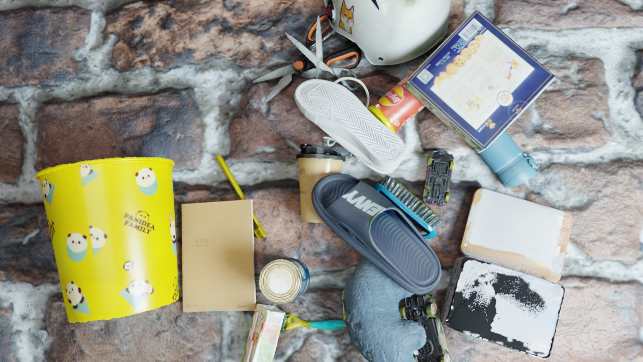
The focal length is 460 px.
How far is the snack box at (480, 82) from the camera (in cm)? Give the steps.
Edge pixels: (438, 46), (518, 117)
Real size across the view: about 18.7 cm
Apparent size = sqrt((518 - 438)^2 + (117 - 46)^2) = 107 px
Depth = focal length * real size / apparent size = 460 * 18.7 / 107 = 80.4 cm
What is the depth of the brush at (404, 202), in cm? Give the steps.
Edge pixels: (382, 180), (436, 234)
Real size across the view: about 14.1 cm
Apparent size = sqrt((436 - 382)^2 + (234 - 180)^2) = 76 px
Depth = focal length * real size / apparent size = 460 * 14.1 / 76 = 85.3 cm
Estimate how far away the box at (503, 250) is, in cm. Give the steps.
Edge pixels: (531, 201), (491, 342)
Real size across the view: about 25.6 cm
Apparent size = sqrt((531 - 491)^2 + (342 - 201)^2) = 147 px
Depth = focal length * real size / apparent size = 460 * 25.6 / 147 = 80.1 cm
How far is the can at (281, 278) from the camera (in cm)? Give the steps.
Edge pixels: (258, 280), (309, 280)
Real size across the view: about 9.1 cm
Apparent size = 309 - 258 = 51 px
Depth = focal length * real size / apparent size = 460 * 9.1 / 51 = 82.1 cm
